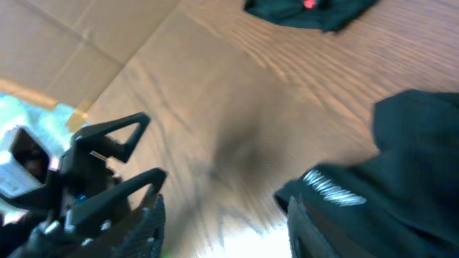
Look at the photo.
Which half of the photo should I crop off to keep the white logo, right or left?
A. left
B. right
A. left
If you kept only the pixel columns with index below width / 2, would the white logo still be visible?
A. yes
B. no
B. no
